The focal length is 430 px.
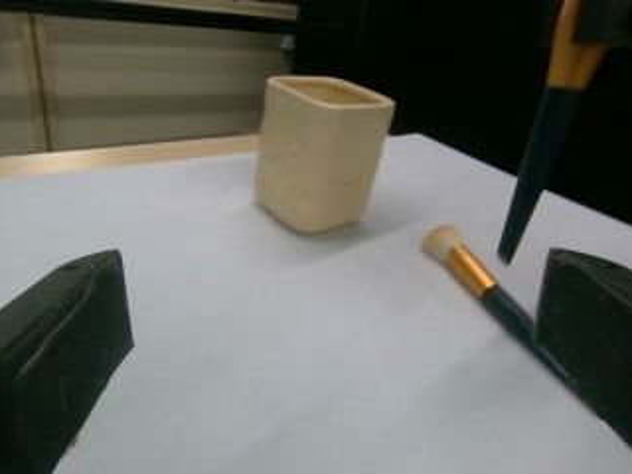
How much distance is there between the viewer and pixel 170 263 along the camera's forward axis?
28.7 cm

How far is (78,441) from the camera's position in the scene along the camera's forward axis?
174mm

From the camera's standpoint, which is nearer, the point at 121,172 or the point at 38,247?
the point at 38,247

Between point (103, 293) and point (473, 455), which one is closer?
point (103, 293)

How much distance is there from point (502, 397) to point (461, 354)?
33 mm

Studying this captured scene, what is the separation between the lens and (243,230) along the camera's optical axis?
34.3 centimetres

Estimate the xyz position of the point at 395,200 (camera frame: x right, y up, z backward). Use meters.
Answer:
(0.081, 0.038, -0.448)

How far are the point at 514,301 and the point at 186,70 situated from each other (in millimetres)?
1515

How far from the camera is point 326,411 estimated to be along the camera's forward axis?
8.37 inches

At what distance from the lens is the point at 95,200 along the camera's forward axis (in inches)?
13.20

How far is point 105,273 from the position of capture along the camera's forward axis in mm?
80

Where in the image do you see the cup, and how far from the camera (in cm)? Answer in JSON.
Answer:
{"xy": [320, 151], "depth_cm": 30.8}

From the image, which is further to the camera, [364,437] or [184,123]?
[184,123]

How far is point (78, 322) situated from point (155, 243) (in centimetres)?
24.4

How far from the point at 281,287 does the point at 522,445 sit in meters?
0.161

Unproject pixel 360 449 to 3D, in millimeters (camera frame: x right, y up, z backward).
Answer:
(20, -98, -199)

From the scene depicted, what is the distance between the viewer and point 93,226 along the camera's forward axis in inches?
12.02

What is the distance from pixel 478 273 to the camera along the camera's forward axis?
0.323m
